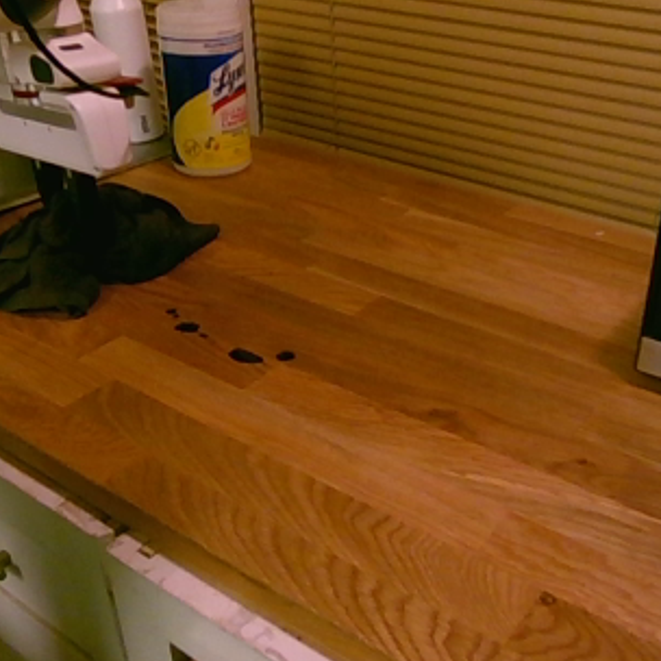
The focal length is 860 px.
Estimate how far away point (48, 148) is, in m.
0.807
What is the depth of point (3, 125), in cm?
85.5
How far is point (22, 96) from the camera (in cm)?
78.5
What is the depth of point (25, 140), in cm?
83.4
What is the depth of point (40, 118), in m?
0.805
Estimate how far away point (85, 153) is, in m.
0.759
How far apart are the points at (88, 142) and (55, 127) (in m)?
0.057
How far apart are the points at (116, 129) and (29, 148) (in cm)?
12.3
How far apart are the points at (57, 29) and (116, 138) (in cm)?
10.6
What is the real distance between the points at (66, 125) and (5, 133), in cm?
12.3
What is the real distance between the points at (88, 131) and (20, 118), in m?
0.122
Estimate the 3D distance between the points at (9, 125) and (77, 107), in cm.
14.7
